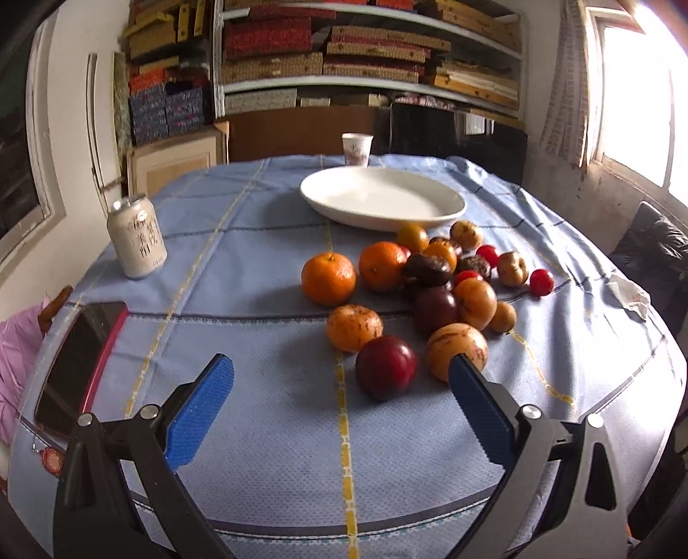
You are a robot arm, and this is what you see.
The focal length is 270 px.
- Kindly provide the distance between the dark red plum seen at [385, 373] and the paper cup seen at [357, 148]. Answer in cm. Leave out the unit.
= 54.7
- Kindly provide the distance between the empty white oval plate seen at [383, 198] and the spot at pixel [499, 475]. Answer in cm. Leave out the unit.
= 41.6
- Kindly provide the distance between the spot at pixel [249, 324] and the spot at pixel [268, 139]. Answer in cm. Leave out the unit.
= 132.4
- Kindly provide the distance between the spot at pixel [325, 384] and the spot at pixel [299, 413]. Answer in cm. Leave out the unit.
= 2.9
